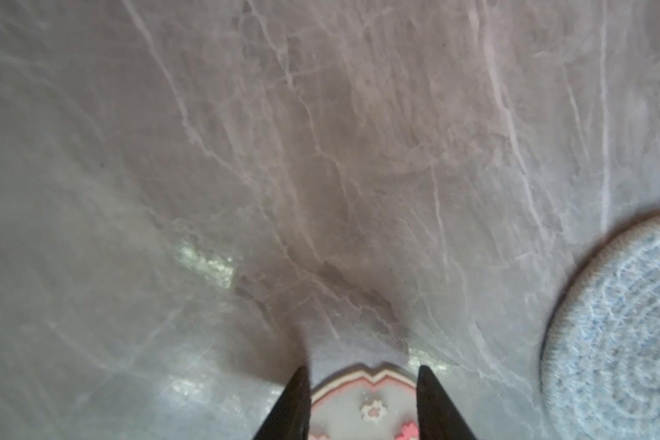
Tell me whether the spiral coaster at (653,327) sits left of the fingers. No
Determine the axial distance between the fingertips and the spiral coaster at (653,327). 21 millimeters
